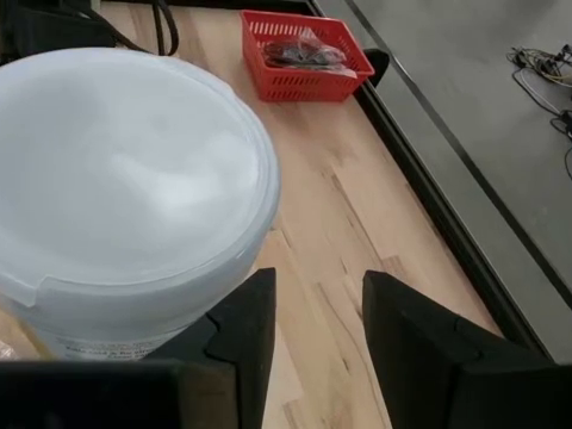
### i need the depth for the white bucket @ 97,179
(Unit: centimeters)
12.0 centimeters

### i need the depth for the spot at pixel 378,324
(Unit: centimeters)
9.1 centimeters

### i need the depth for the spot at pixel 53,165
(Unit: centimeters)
11.8 centimeters

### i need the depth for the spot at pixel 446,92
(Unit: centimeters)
238.8 centimeters

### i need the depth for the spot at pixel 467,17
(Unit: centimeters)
313.0 centimeters

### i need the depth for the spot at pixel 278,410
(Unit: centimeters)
29.5 centimeters

